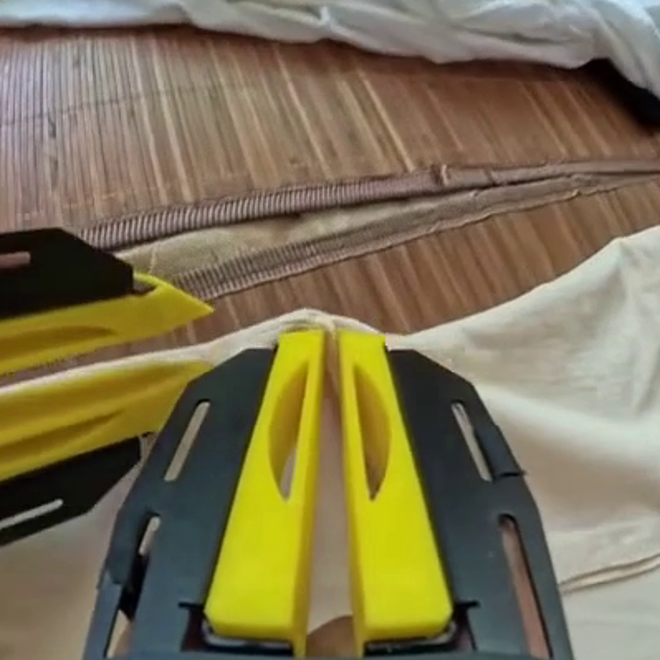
> Compute the depth of the spot at (387, 571) in camera coordinates. Use millimeters. A rough figure will do. Just the number.
65
> From this vantage point, how far off is the spot at (42, 558) in millimeters? A rough figure will do. Just the number.
160
> I want the one farther from the camera, the spot at (591, 573) or the spot at (483, 5).
spot at (483, 5)
> Give me the range from the camera to the spot at (290, 110). Use millimeters. A rough figure will do. Just the number.
271
> Could you estimate how far the spot at (316, 286) is from the camera in millimeters? A rough figure will do. Just the number.
238
> Estimate the distance that separates the spot at (316, 286) and the spot at (594, 209). Use millimeters. A rough figure will do. Just the number.
235
> Camera distance of the spot at (594, 209) in millimeters? A rough figure will do. Just the number.
316
> Measure how far the spot at (290, 110) and the spot at (591, 573) are from each other. Use millimeters. A rough figure will do. Just the number.
336
